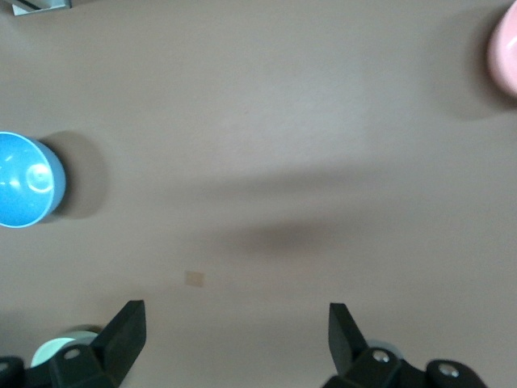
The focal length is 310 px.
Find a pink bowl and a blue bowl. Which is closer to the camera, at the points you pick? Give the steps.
Pink bowl: at (503, 40), depth: about 36.1 cm
Blue bowl: at (33, 181), depth: about 47.7 cm
Comparison: 36.1 < 47.7
Closer to the camera: pink bowl
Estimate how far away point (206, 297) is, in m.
0.486
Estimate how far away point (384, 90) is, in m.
0.412
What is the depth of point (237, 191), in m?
0.455
